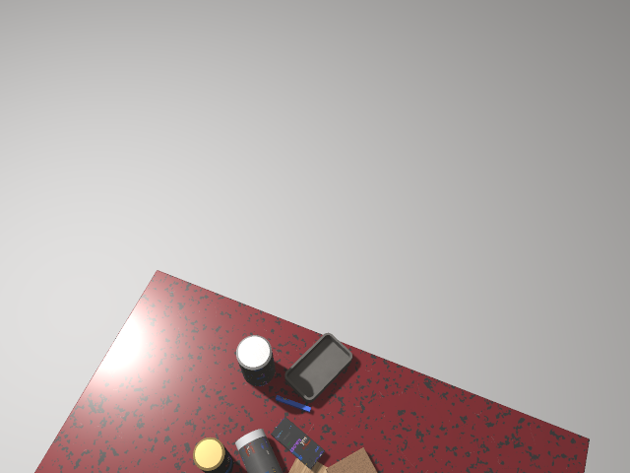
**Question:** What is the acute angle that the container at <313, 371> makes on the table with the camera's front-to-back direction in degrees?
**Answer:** 43°

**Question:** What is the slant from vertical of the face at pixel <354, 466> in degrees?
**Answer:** 90°

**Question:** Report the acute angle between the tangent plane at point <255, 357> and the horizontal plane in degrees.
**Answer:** 0°

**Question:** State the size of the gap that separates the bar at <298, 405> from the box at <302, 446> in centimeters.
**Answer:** 2.5 cm

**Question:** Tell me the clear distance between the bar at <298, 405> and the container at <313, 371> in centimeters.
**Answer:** 0.9 cm

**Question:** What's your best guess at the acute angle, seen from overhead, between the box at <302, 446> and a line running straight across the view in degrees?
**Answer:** 39°

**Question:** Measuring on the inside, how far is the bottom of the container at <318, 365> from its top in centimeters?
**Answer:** 2.1 cm

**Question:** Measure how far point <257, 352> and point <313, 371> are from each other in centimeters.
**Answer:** 15.7 cm

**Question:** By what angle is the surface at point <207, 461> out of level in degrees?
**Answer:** 1°

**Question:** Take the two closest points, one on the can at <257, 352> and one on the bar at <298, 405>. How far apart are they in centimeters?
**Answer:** 3.1 cm

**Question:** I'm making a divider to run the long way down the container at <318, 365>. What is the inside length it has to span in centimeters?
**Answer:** 12.1 cm

